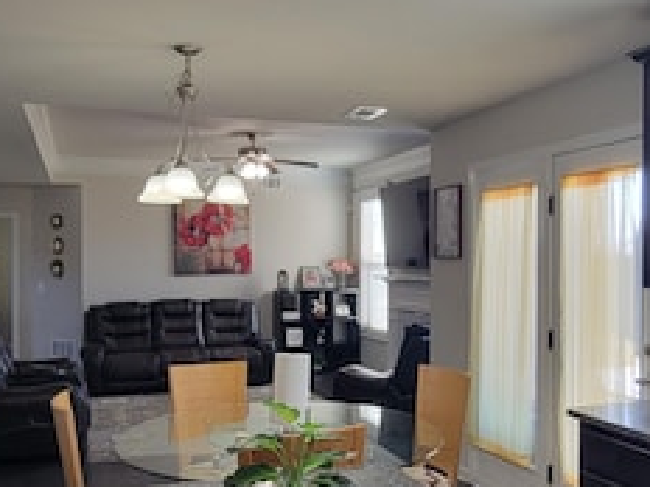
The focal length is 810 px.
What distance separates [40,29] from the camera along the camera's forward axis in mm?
3327

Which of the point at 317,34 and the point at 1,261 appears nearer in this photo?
the point at 317,34

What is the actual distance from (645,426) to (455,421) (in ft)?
2.74

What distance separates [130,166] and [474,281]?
5.38 m

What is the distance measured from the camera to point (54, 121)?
6.60 meters

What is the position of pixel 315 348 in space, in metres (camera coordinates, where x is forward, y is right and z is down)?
(9.52, -0.10, 1.24)

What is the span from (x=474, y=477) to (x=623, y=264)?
2.00 m

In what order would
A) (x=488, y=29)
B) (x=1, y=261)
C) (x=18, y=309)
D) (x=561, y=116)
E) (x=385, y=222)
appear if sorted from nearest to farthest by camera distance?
(x=488, y=29) < (x=561, y=116) < (x=385, y=222) < (x=18, y=309) < (x=1, y=261)

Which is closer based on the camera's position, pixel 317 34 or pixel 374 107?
pixel 317 34

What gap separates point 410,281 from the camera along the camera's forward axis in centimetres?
803

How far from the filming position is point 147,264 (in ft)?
31.3

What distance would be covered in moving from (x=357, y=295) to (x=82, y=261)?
315 centimetres

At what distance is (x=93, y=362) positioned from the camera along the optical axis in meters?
7.92

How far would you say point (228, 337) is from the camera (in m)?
8.99

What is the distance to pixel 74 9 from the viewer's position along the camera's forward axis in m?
3.09

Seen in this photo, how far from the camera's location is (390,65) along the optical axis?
390cm

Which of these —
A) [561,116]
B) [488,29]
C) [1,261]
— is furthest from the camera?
[1,261]

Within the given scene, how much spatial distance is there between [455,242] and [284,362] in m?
2.24

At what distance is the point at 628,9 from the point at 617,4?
87 mm

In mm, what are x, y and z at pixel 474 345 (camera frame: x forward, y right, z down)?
(5115, 963, 656)

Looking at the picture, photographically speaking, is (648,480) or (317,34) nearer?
(648,480)

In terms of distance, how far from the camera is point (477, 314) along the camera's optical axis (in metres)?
5.13

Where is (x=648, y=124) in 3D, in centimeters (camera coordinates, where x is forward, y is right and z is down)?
(317, 128, -47)
